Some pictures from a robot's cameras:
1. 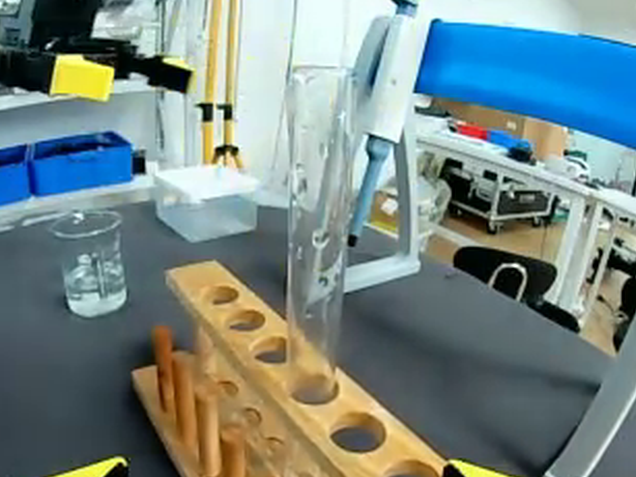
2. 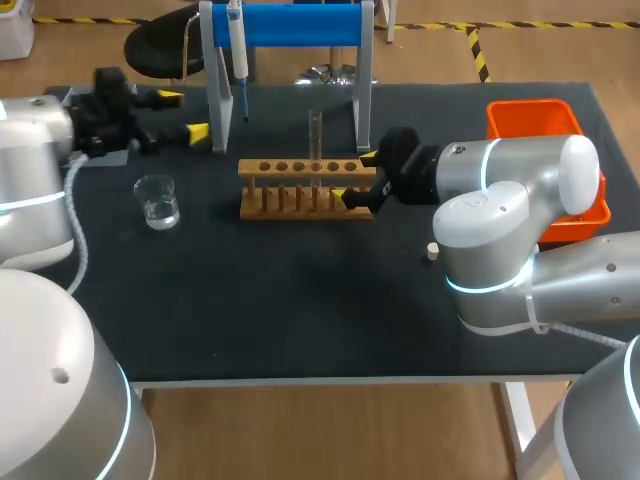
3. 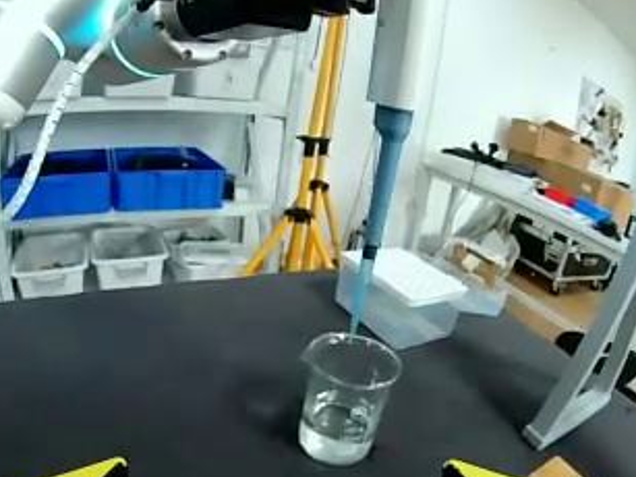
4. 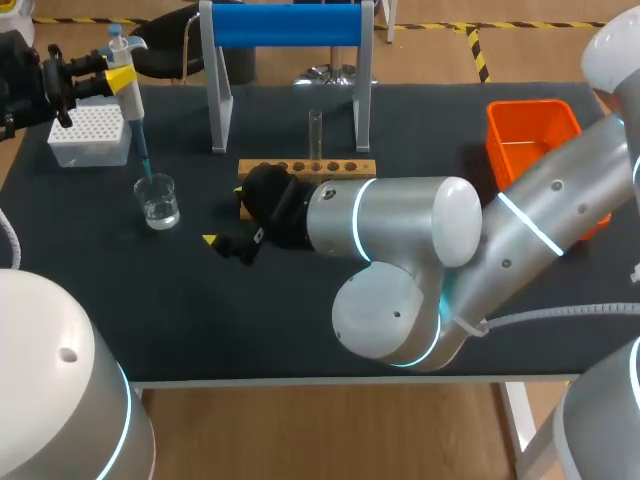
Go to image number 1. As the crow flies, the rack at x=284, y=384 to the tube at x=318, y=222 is 7.5 centimetres.
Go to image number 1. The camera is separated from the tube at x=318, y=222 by 14.2 centimetres.
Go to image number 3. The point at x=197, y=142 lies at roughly 212.0 centimetres from the camera.
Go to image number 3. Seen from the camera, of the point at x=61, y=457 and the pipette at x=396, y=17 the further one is the point at x=61, y=457.
